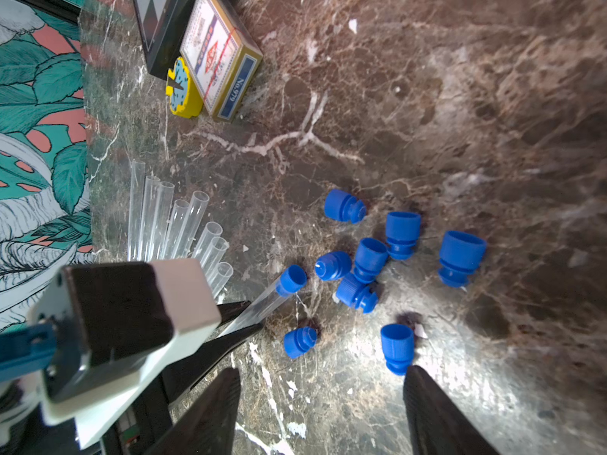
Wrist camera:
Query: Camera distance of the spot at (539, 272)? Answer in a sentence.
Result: The distance between the lens and the spot at (539, 272) is 3.6 inches.
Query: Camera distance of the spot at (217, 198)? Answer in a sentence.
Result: The distance between the lens and the spot at (217, 198) is 9.8 inches.
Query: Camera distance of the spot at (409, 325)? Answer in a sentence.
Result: The distance between the lens and the spot at (409, 325) is 5.0 inches.
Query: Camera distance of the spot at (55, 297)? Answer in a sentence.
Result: The distance between the lens and the spot at (55, 297) is 3.1 inches.
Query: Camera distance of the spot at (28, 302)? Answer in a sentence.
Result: The distance between the lens and the spot at (28, 302) is 24.1 inches.
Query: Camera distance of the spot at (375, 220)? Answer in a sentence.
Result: The distance between the lens and the spot at (375, 220) is 5.4 inches.
